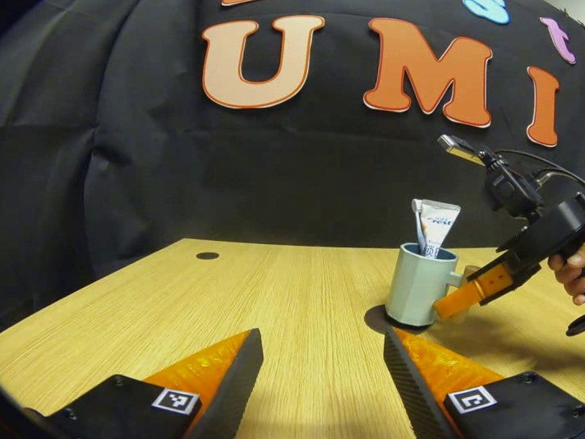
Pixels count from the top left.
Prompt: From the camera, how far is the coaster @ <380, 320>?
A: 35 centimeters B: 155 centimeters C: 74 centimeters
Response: A

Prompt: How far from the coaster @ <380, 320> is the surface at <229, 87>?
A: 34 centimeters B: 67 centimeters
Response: B

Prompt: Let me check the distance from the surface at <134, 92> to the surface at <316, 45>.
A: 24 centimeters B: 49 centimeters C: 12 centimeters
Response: B

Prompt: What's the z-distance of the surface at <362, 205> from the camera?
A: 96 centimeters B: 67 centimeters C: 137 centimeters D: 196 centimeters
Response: B

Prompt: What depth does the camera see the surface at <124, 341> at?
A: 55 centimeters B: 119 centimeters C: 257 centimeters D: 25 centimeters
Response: D

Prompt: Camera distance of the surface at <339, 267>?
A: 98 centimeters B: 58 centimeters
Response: B

